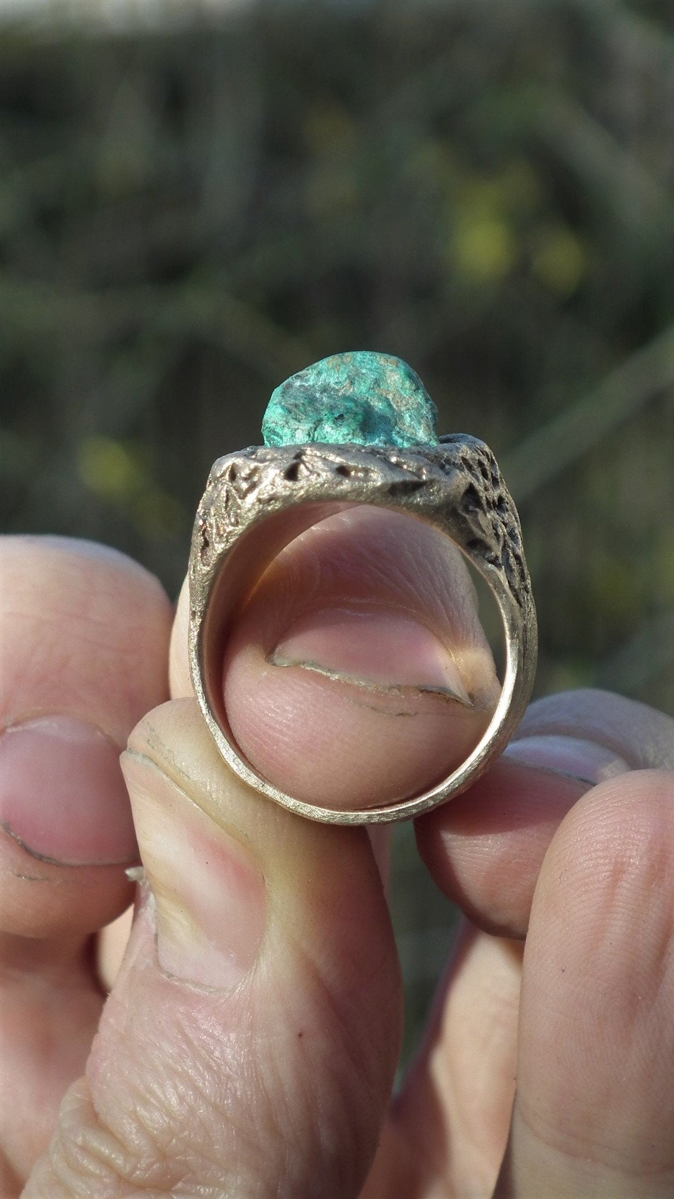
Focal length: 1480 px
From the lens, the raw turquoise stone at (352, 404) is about 3.7 inches away.
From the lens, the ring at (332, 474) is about 3.4 inches away.
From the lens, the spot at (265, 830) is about 3.7 inches away.
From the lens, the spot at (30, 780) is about 4.2 inches away.
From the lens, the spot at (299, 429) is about 3.7 inches away.
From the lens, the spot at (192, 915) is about 3.8 inches away.
